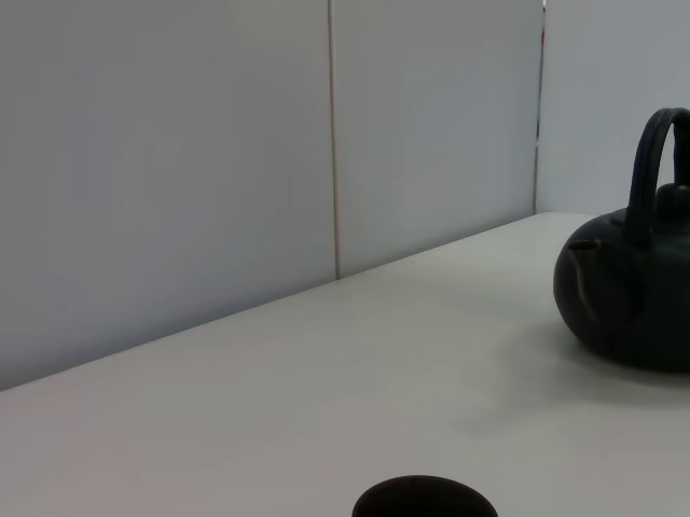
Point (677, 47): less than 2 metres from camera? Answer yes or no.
yes
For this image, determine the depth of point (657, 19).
0.757 metres
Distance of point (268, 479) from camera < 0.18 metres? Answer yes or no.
no
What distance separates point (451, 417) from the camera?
0.360 metres
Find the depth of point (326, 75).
0.578 metres
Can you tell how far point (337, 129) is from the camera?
0.600 metres
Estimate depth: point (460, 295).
0.567 metres
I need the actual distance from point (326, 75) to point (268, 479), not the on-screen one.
0.378 metres
